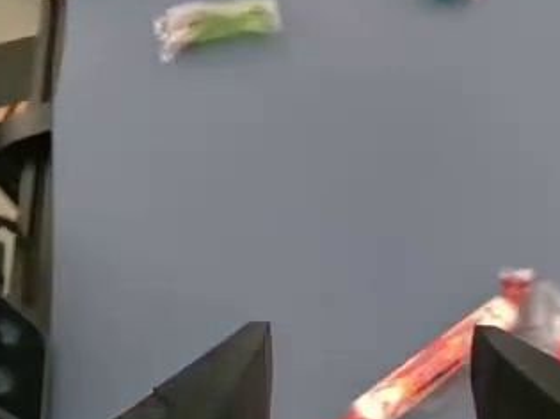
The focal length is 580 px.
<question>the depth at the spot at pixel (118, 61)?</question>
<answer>Roughly 34.3 centimeters.</answer>
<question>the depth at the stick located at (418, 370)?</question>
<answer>Roughly 17.4 centimeters.</answer>
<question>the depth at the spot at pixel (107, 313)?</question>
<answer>Roughly 22.4 centimeters.</answer>
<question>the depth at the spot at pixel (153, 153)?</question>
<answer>Roughly 28.3 centimeters.</answer>
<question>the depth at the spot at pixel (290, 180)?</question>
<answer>Roughly 25.5 centimeters.</answer>
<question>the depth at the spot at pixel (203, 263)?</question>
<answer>Roughly 23.2 centimeters.</answer>
